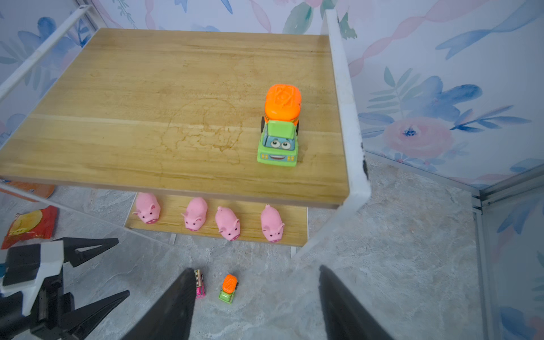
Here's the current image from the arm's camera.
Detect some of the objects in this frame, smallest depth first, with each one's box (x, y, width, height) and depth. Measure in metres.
- green orange toy truck: [257, 84, 44, 83], 0.130 m
- wooden shelf: [0, 29, 349, 179], 0.177 m
- pink toy pig: [261, 205, 24, 38], 0.272 m
- pink toy pig: [215, 206, 26, 35], 0.275 m
- pink toy pig: [181, 197, 27, 34], 0.281 m
- pink toy pig: [133, 192, 28, 32], 0.289 m
- wooden shelf: [126, 195, 182, 51], 0.306 m
- green orange toy truck: [219, 274, 19, 30], 0.378 m

